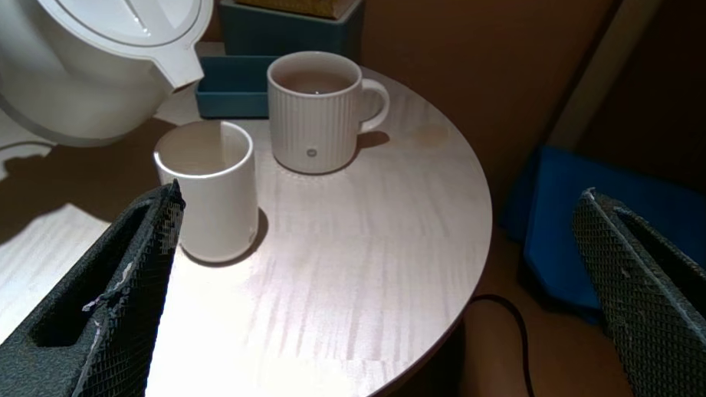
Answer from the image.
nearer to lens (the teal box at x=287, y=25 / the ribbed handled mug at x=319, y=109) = The ribbed handled mug
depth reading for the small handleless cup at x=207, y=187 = 37.1 centimeters
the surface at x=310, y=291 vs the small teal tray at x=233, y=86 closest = The surface at x=310, y=291
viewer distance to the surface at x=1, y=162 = 51.2 centimeters
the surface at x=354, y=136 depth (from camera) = 52.6 centimeters
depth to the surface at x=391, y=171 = 52.8 centimeters
